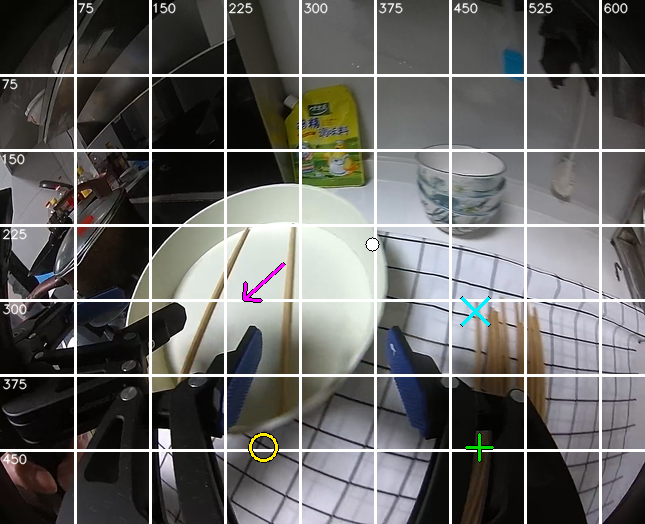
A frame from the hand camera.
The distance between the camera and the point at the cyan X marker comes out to 0.234 m.
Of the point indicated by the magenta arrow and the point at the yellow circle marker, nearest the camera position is the point at the yellow circle marker.
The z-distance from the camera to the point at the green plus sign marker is 0.150 m.
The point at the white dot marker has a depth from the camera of 0.220 m.
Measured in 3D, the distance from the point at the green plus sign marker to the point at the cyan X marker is 0.146 m.
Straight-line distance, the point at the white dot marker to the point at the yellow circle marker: 0.221 m.
